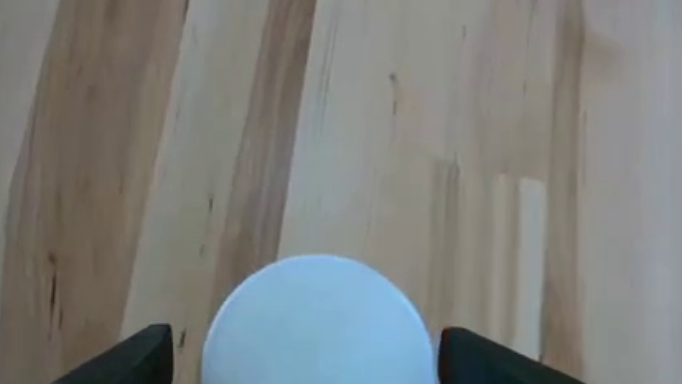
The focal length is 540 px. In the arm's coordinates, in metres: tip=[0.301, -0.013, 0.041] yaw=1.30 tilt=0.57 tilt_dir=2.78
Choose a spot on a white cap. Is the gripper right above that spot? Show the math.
White cap: at (313, 376)
Going straight down, the gripper lands at: (318, 353)
Error right in the image ~ -0.002 m
Error up in the image ~ -0.005 m
Image right, in the arm's axes = (cos(yaw), sin(yaw)) = (cos(1.30), sin(1.30)) = (0.267, 0.964)
Image up, in the arm's axes = (-sin(yaw), cos(yaw)) = (-0.964, 0.267)
Move = error right * image right + error up * image up = -0.002 * (0.267, 0.964) + (-0.005) * (-0.964, 0.267) = (0.004, -0.003) m
Goal = tip + move = (0.301, -0.013) + (0.004, -0.003) = (0.305, -0.016) m
Distance to move = sqrt(0.004**2 + (-0.003)**2) = 0.005 m
Lined up (within 0.02 m)? 0.005 < 0.02, so yes
